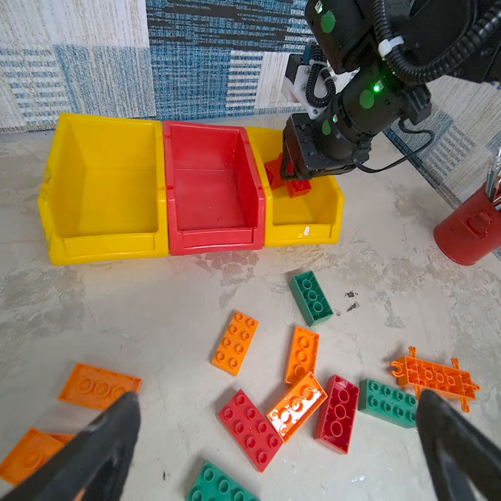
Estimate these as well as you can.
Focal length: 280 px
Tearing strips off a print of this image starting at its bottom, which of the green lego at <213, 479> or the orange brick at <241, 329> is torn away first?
the green lego
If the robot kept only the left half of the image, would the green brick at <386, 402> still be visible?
no
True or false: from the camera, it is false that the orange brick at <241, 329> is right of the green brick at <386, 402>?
true
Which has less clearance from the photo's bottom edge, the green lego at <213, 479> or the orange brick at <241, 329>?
the green lego
